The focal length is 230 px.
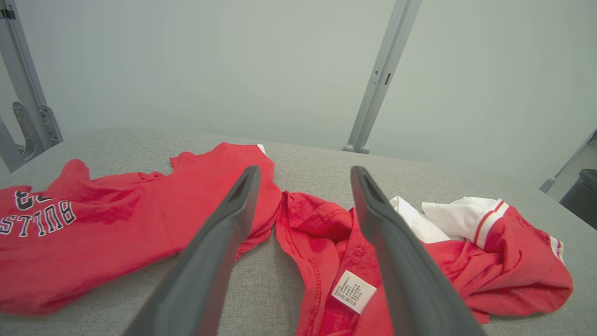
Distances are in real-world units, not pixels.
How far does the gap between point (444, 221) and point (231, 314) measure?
0.904 ft

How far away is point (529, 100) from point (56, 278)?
123.4cm

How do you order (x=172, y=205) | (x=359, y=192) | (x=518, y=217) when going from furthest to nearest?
(x=518, y=217) → (x=172, y=205) → (x=359, y=192)

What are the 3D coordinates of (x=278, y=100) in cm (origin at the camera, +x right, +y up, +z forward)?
(-6.1, 18.9, 72.0)

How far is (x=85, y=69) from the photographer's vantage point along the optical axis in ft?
2.053

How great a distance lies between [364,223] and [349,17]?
67.7cm

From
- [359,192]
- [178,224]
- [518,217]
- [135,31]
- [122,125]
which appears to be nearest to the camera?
[359,192]

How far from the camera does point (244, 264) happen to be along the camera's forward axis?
0.232 m

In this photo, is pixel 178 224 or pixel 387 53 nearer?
pixel 178 224

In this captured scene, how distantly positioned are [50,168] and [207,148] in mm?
219

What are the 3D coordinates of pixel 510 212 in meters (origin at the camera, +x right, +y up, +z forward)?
(0.294, -0.072, 0.303)

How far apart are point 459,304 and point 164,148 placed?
1.419 feet

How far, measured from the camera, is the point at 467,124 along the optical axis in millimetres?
823

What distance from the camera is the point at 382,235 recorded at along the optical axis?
72mm

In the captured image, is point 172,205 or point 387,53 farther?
point 387,53

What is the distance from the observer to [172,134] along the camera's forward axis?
44.6 cm

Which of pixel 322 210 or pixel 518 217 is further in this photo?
pixel 518 217

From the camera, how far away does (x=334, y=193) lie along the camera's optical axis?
351mm

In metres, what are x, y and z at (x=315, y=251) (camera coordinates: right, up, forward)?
(0.018, -0.089, 0.221)

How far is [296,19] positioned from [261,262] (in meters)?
0.609

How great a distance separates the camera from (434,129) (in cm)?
82.7

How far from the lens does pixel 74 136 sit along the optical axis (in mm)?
399

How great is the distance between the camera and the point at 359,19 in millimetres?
614
